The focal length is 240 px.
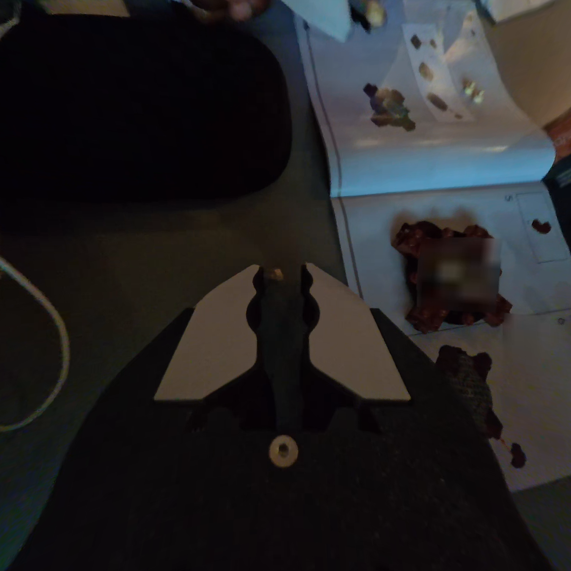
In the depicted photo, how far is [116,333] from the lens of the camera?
13.6cm

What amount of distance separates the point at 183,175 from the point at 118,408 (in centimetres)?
13.4

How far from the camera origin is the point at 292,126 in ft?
0.581

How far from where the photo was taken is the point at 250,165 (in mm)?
155

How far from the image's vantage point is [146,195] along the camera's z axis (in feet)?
0.493

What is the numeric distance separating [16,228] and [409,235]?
242 millimetres

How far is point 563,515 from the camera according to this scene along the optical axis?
0.141 metres

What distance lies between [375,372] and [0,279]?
199 mm

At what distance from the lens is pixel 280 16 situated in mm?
198

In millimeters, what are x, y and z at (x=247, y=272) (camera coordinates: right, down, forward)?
(-18, -6, 116)

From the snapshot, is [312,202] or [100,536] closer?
[100,536]

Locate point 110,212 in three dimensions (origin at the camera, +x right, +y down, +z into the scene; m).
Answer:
(-0.109, -0.046, 0.150)

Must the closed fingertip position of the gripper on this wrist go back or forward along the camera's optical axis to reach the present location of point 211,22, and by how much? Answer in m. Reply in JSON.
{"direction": "forward", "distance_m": 0.022}

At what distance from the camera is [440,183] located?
17.8cm

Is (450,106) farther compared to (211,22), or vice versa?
(450,106)

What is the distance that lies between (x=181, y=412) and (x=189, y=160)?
14.4cm

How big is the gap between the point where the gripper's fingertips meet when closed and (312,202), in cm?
5.7

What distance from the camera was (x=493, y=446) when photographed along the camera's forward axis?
14.5cm

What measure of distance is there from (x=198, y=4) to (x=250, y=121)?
7.2 centimetres

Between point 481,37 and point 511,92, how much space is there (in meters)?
0.062

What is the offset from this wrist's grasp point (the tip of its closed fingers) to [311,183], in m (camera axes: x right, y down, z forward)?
(0.020, -0.062, 0.026)

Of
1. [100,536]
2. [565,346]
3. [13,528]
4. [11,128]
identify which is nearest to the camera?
[100,536]

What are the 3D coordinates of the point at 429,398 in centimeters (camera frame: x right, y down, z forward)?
(3.8, 3.0, 6.3)

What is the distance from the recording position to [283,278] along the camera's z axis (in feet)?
0.503

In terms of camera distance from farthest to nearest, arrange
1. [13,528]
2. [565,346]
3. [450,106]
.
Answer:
[450,106]
[565,346]
[13,528]

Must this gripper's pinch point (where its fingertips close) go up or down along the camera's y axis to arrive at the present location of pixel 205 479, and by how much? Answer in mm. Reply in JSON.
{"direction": "down", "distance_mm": 47}

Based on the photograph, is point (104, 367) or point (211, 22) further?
point (211, 22)
